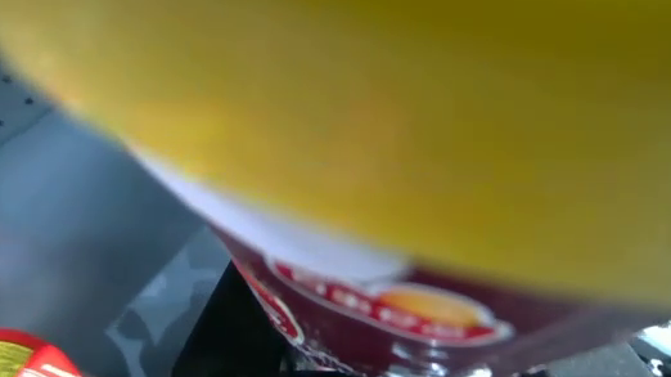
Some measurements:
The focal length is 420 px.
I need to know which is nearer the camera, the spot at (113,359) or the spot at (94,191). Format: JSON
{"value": "spot at (113,359)"}

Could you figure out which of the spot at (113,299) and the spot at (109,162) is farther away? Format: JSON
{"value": "spot at (109,162)"}

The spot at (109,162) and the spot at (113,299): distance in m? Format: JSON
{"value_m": 0.102}

